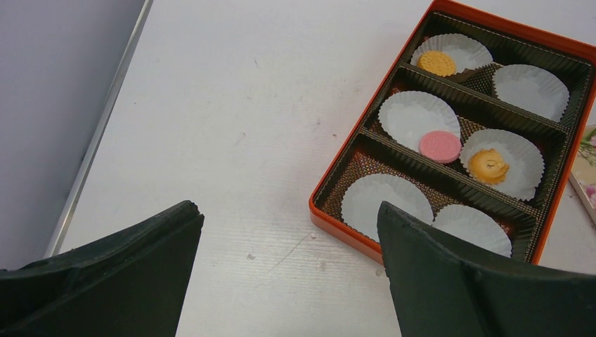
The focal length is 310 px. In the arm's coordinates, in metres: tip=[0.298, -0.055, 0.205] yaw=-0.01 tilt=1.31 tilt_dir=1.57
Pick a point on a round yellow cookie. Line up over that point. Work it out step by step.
Round yellow cookie: at (436, 63)
Spot straight below the gripper: (302, 262)
Gap right in the image ≈ 0.174 m
Gap up in the image ≈ 0.242 m
Image right, in the arm's axes = (cos(yaw), sin(yaw)) = (cos(-0.01), sin(-0.01)) = (1.000, -0.010)
Image up, in the arm's axes = (-sin(yaw), cos(yaw)) = (0.010, 1.000)
Move = gap right × image right + gap up × image up = 0.174 × (1.000, -0.010) + 0.242 × (0.010, 1.000) = (0.176, 0.240) m
Goal = tip + move = (0.298, -0.055) + (0.176, 0.240) = (0.474, 0.185) m
Distance to move = √(0.176² + 0.240²) = 0.298 m
Already lined up (within 0.02 m)? 0.298 ≥ 0.02, so no
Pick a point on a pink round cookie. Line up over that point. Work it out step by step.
Pink round cookie: at (441, 147)
Spot straight below the gripper: (302, 262)
Gap right in the image ≈ 0.159 m
Gap up in the image ≈ 0.122 m
Image right, in the arm's axes = (cos(yaw), sin(yaw)) = (cos(-0.01), sin(-0.01)) = (1.000, -0.010)
Image up, in the arm's axes = (-sin(yaw), cos(yaw)) = (0.010, 1.000)
Move = gap right × image right + gap up × image up = 0.159 × (1.000, -0.010) + 0.122 × (0.010, 1.000) = (0.160, 0.120) m
Goal = tip + move = (0.298, -0.055) + (0.160, 0.120) = (0.458, 0.065) m
Distance to move = √(0.160² + 0.120²) = 0.200 m
Already lined up (within 0.02 m)? 0.200 ≥ 0.02, so no
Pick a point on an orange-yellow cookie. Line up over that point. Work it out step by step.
Orange-yellow cookie: at (490, 165)
Spot straight below the gripper: (302, 262)
Gap right in the image ≈ 0.211 m
Gap up in the image ≈ 0.101 m
Image right, in the arm's axes = (cos(yaw), sin(yaw)) = (cos(-0.01), sin(-0.01)) = (1.000, -0.010)
Image up, in the arm's axes = (-sin(yaw), cos(yaw)) = (0.010, 1.000)
Move = gap right × image right + gap up × image up = 0.211 × (1.000, -0.010) + 0.101 × (0.010, 1.000) = (0.212, 0.099) m
Goal = tip + move = (0.298, -0.055) + (0.212, 0.099) = (0.510, 0.044) m
Distance to move = √(0.212² + 0.099²) = 0.234 m
Already lined up (within 0.02 m)? 0.234 ≥ 0.02, so no
